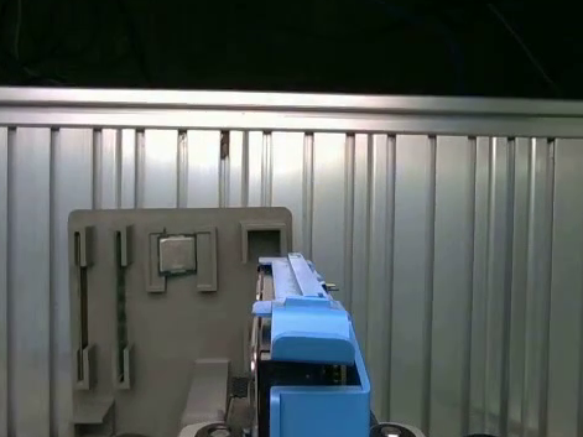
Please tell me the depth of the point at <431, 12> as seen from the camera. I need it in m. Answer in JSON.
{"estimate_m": 1.317}

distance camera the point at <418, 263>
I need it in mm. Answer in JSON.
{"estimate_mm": 482}

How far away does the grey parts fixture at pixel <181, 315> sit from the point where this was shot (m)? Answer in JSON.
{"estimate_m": 0.451}

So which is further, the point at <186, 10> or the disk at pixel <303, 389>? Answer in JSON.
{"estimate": "point at <186, 10>"}

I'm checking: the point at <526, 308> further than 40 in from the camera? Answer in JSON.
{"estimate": false}

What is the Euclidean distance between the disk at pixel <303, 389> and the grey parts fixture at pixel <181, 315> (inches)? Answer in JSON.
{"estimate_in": 14.3}

